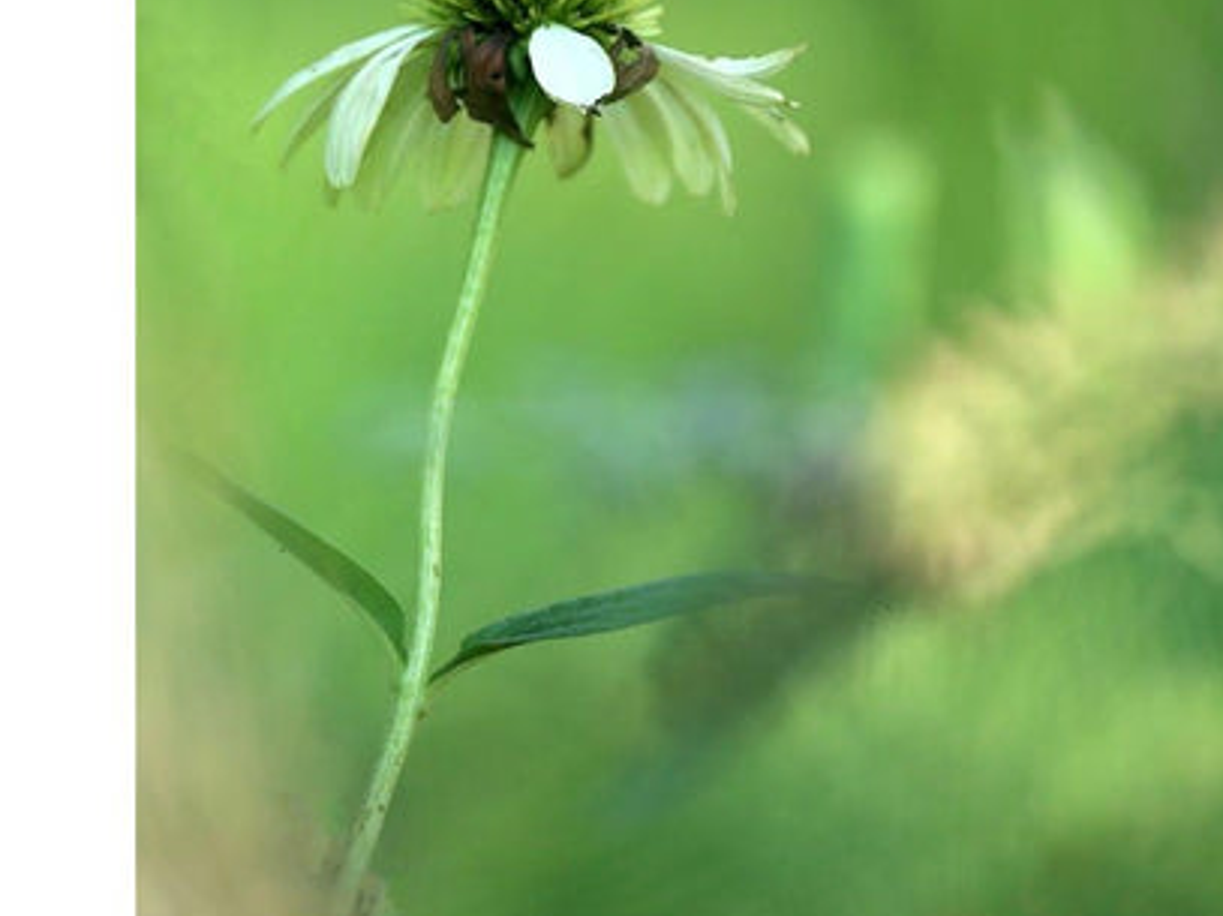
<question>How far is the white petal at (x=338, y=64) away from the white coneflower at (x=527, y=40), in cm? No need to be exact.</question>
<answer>3 cm</answer>
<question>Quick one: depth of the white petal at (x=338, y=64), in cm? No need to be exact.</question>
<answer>39 cm</answer>
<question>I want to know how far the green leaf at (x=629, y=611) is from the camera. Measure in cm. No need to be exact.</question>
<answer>39 cm</answer>
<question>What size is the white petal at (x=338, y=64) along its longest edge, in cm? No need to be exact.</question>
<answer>3 cm</answer>
